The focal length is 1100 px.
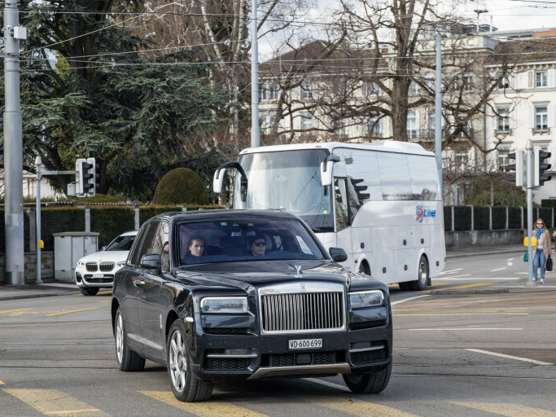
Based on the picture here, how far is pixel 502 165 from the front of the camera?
67.5 metres

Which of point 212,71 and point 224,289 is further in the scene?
point 212,71

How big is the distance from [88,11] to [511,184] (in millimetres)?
36294

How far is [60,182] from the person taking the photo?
44.7 m

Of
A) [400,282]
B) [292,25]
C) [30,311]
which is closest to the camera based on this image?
[30,311]

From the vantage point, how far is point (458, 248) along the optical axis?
194 ft

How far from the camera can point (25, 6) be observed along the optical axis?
127 ft

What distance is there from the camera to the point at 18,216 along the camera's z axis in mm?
30583

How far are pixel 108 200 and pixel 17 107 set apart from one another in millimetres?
11195

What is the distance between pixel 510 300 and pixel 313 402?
14.6m

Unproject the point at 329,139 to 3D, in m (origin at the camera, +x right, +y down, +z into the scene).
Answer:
(2.38, -3.20, 51.24)

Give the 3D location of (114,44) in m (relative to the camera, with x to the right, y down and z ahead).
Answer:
(-6.42, -6.43, 43.06)

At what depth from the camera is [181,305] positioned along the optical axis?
988 cm

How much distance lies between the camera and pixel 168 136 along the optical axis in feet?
136

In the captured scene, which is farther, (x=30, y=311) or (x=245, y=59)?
(x=245, y=59)

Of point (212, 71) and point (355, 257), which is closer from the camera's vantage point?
point (355, 257)

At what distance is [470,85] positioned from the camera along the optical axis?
4863cm

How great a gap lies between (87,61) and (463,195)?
126 ft

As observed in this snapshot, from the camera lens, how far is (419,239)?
2777 cm

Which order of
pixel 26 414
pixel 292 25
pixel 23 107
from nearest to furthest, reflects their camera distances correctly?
1. pixel 26 414
2. pixel 23 107
3. pixel 292 25

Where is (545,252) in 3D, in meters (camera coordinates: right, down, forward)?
(6.95, 1.16, 28.66)

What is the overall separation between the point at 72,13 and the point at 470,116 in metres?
18.0

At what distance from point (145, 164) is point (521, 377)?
3283 cm
